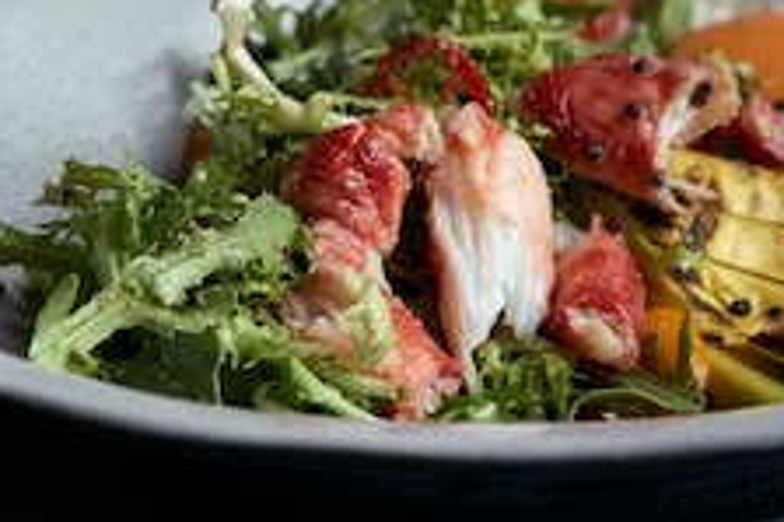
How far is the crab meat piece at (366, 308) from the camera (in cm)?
78.8
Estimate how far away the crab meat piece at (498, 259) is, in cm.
79.6
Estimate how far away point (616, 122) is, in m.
0.825
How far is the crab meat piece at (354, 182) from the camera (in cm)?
80.1
